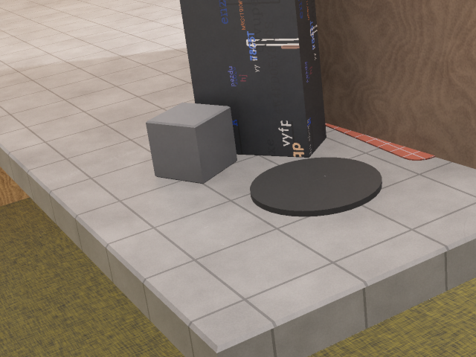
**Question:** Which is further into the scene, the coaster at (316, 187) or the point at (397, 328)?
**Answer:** the point at (397, 328)

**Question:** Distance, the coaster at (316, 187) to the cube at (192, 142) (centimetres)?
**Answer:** 9.3 centimetres

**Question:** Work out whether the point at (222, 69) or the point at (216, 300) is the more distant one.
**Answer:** the point at (222, 69)

